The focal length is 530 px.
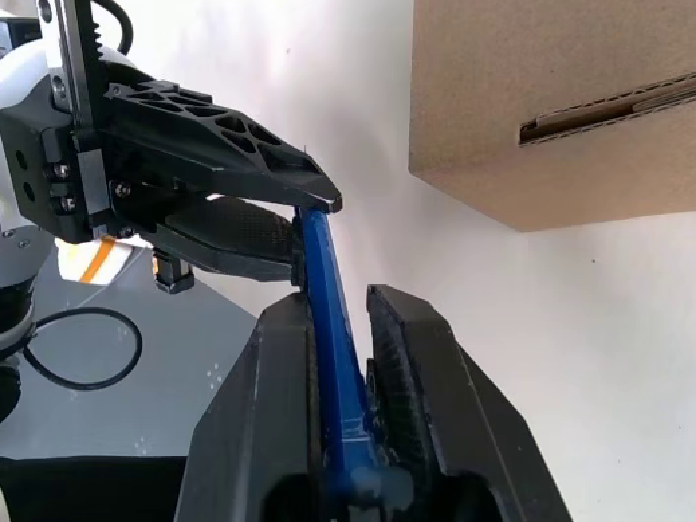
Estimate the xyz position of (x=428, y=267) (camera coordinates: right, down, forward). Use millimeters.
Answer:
(31, 3, 206)

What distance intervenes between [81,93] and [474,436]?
0.13m

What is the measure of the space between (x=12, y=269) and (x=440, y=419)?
273 mm

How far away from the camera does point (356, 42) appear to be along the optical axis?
0.26 meters

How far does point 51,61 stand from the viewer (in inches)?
5.48

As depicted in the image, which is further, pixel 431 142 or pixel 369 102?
pixel 369 102

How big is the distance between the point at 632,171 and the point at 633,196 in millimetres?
20

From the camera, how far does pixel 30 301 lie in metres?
0.29

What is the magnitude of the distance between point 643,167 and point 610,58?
3.1 cm

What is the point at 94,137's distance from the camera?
14.5 centimetres

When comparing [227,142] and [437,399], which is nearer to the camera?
[437,399]

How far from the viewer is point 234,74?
336 millimetres

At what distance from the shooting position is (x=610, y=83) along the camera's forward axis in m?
0.11

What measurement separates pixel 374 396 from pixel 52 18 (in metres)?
0.13

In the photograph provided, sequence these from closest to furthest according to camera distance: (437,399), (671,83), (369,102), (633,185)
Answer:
(437,399)
(671,83)
(633,185)
(369,102)

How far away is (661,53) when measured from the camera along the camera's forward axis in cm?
10.1

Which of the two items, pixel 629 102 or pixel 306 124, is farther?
pixel 306 124

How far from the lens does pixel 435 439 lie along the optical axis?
0.06 metres

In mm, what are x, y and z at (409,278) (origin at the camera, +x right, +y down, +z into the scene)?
(24, 7, 211)

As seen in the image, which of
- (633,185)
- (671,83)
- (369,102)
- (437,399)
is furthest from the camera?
(369,102)

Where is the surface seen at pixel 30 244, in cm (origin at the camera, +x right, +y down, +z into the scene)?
(-16.5, -0.8, 26.2)

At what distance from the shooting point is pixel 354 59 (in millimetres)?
259
